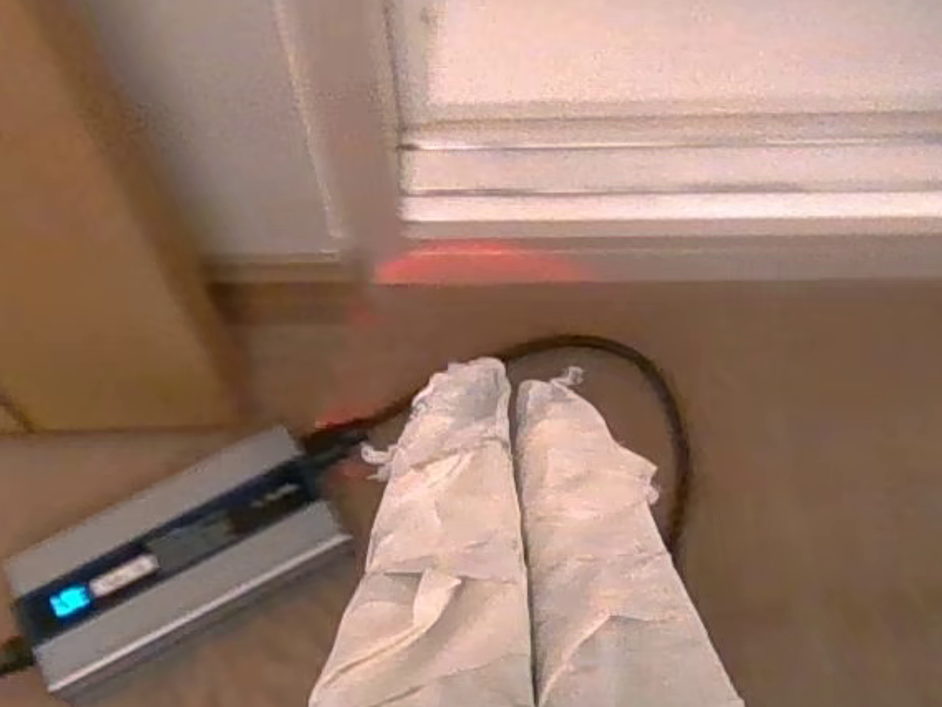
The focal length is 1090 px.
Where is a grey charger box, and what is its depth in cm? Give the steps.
Pixel: (140, 578)
Opposite edges: (26, 636), (317, 483)
Span in pixels = √((317 − 26)² + (636 − 483)²) = 329 px
Real span ≈ 21.2 cm
Distance = focal length × real span ÷ span in pixels = 1090 × 21.2 ÷ 329 = 70.2 cm
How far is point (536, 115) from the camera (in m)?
0.811
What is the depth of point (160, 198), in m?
0.601
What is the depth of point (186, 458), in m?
0.799
